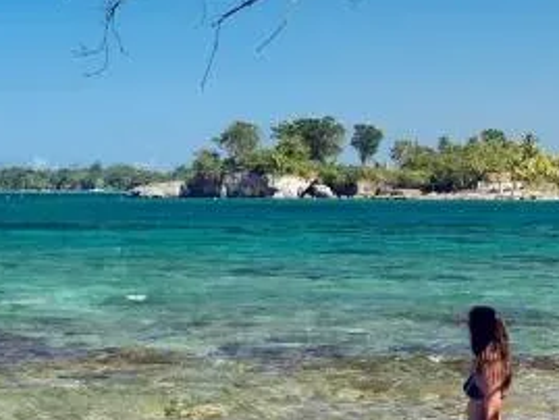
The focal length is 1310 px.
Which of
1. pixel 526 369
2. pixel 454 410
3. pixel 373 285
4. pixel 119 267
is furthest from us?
pixel 119 267

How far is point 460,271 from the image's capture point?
5551 cm

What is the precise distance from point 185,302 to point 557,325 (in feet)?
36.5

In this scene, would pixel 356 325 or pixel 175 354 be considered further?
pixel 356 325

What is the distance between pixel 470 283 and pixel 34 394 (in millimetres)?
30061

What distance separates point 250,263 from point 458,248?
67.2ft

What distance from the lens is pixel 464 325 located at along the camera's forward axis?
32.2 metres

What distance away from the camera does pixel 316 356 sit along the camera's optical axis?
2554cm

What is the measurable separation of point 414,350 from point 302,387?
5922 millimetres

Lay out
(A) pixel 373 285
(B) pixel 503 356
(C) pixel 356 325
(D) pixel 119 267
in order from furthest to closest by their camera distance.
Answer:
(D) pixel 119 267, (A) pixel 373 285, (C) pixel 356 325, (B) pixel 503 356

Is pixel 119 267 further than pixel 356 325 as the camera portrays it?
Yes

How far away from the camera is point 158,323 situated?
106 ft

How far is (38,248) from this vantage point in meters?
75.2

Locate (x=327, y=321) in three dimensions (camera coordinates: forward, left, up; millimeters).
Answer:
(33043, -1165, -2769)

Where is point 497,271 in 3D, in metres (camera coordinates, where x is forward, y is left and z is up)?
(56.02, -8.97, -2.55)

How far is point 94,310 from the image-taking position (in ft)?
116

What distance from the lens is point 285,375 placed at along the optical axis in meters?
22.8

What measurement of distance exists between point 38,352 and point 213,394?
6296 mm

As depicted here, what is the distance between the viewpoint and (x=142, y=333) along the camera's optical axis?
29728 millimetres

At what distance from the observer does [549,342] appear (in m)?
28.8

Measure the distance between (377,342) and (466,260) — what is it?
36.5 metres

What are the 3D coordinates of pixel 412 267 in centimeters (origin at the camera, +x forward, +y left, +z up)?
(5848, -574, -250)
